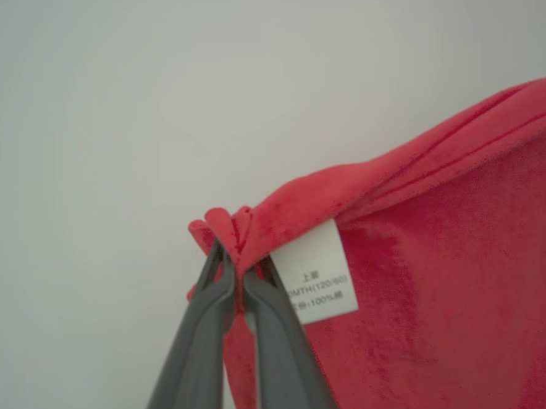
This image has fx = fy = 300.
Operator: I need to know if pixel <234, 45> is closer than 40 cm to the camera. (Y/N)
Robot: Y
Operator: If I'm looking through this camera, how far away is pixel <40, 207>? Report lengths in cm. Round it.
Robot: 23 cm
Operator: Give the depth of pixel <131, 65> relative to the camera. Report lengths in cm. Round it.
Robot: 23 cm
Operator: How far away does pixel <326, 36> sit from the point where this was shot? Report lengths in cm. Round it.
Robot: 25 cm
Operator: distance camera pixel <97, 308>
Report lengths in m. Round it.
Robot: 0.25 m
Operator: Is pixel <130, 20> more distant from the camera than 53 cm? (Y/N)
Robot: N
